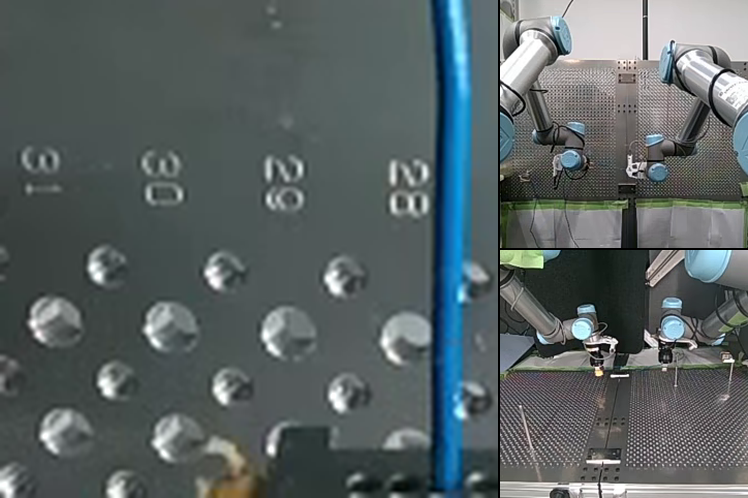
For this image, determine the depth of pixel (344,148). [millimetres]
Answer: Around 210 millimeters.
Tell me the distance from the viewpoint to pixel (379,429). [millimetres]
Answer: Around 220 millimeters.
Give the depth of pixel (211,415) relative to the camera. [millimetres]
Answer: Around 229 millimeters.
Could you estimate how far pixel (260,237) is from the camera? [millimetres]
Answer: Around 218 millimeters.
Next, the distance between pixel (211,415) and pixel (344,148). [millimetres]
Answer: Around 52 millimeters.
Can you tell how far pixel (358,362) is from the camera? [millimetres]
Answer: Around 218 millimeters.
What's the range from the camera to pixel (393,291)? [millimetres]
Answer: Around 213 millimeters.
